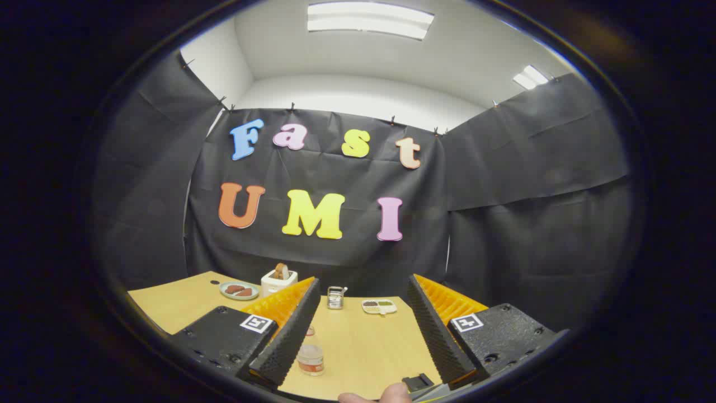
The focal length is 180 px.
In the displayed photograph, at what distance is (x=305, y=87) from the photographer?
149.1 centimetres

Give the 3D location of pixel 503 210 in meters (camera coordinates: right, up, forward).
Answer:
(0.708, -0.013, 0.728)

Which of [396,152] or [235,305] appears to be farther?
[396,152]

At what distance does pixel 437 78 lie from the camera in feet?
5.139

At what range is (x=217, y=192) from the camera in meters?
0.973

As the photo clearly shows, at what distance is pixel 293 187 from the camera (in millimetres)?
1058

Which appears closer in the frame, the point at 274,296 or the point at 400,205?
the point at 274,296

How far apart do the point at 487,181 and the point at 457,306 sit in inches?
40.64

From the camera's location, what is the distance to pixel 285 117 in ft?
3.925

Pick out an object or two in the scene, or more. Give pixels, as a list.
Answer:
- small clear plastic bottle (310,354)
- pale wooden desk (358,347)

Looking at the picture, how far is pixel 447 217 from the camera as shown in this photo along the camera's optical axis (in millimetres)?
1128

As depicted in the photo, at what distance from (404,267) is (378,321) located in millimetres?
470

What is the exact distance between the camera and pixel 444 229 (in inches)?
43.44

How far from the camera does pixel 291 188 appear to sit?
1055 mm

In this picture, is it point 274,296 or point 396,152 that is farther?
point 396,152

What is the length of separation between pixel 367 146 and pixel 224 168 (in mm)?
1068

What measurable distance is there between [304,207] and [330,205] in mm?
159

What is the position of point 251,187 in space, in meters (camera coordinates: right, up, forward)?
(-0.721, 0.158, 1.023)
